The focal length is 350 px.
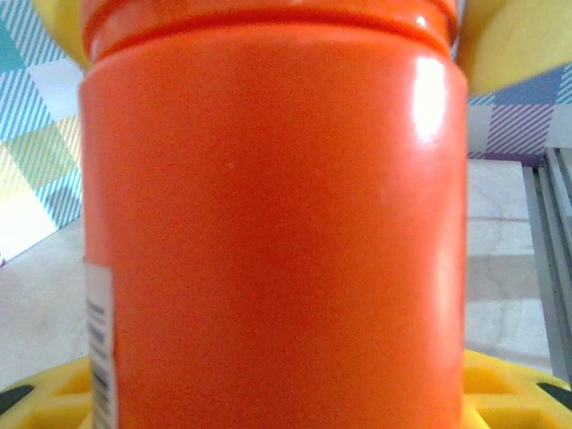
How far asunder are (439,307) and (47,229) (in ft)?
2.287

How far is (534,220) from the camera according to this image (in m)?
0.472

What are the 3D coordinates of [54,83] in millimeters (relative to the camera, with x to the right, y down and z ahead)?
(-382, -224, 587)

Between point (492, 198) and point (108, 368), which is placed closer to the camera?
point (108, 368)

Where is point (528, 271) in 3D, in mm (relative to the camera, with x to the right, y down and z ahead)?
(269, 60, 377)

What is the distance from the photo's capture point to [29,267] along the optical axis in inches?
20.79

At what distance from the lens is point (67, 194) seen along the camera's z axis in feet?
2.050

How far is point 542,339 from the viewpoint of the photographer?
309 mm

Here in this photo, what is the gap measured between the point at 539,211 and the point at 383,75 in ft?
1.864

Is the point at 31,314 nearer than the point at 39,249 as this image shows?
Yes

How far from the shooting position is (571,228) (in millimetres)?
430

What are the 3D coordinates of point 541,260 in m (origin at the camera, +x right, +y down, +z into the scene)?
(0.304, 0.052, 0.406)

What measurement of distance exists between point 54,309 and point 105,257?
48.2 cm

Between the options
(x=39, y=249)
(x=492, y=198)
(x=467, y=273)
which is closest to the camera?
(x=467, y=273)

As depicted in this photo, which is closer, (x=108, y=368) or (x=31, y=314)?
(x=108, y=368)

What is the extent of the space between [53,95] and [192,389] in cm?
69.5

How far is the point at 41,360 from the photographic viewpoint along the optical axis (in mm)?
372

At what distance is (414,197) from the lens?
0.045 meters

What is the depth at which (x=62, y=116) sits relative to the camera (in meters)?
0.603

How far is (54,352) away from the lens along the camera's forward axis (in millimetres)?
379

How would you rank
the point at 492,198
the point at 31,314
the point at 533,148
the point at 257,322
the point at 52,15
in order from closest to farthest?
the point at 257,322
the point at 52,15
the point at 31,314
the point at 492,198
the point at 533,148

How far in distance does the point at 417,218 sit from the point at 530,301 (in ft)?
1.267

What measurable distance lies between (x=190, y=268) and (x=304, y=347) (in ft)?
0.057
